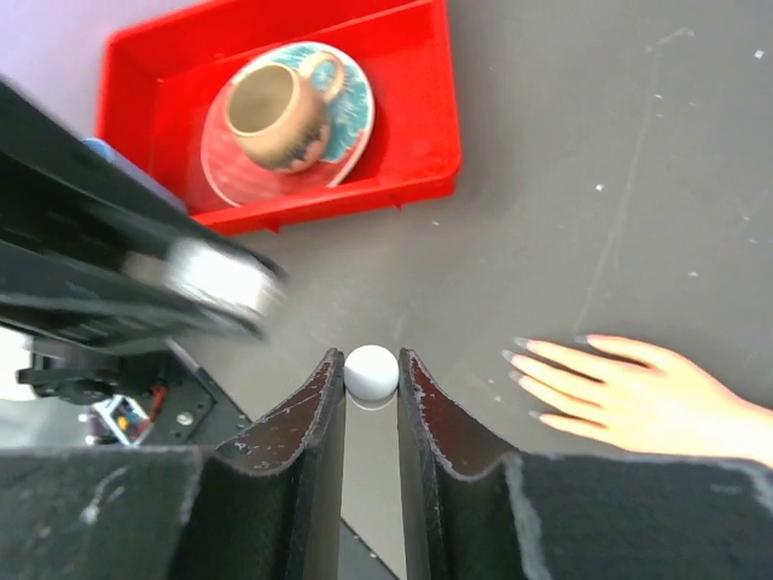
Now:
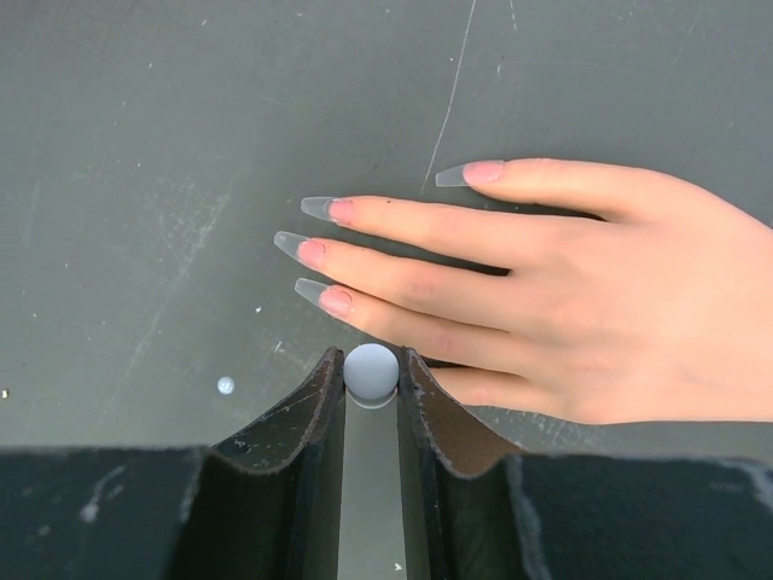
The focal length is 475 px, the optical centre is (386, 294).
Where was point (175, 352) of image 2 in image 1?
[452, 393]
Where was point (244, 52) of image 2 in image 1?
[497, 274]
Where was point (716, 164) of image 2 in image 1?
[707, 349]
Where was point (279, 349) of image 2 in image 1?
[498, 400]
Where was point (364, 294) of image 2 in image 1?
[539, 381]
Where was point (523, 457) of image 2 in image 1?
on the gripper
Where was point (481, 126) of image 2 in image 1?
[598, 318]
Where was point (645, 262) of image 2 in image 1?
[657, 386]
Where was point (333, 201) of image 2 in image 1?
[529, 341]
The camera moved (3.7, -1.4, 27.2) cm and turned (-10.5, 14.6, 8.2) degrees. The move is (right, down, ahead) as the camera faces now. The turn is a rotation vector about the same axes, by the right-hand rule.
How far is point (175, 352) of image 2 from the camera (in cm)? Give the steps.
Same point in image 1: (452, 393)
Lens distortion: small
With the camera's turn undone = (452, 393) rotated by (10.5, -14.6, -8.2) degrees = (337, 303)
Shift in x = 337 - 175 = 162 px
Pixels from centre = 337 - 386 = -49 px
Depth = (focal length · move right - pixels from centre · move ahead) / shift = (475 · 3.7 - (-49) · 27.2) / 162 = (1757.5 - (-1332.8)) / 162 = 3090.3 / 162 = 19.1 cm
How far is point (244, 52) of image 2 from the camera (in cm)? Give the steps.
Same point in image 1: (497, 274)
Lens distortion: small
With the camera's turn undone = (497, 274) rotated by (10.5, -14.6, -8.2) degrees = (365, 179)
Shift in y = 179 - 52 = 127 px
Pixels from centre = 179 - 294 = -115 px
Depth = (focal length · move down - pixels from centre · move ahead) / shift = (475 · (-1.4) - (-115) · 27.2) / 127 = (-665 - (-3128)) / 127 = 2463 / 127 = 19.4 cm
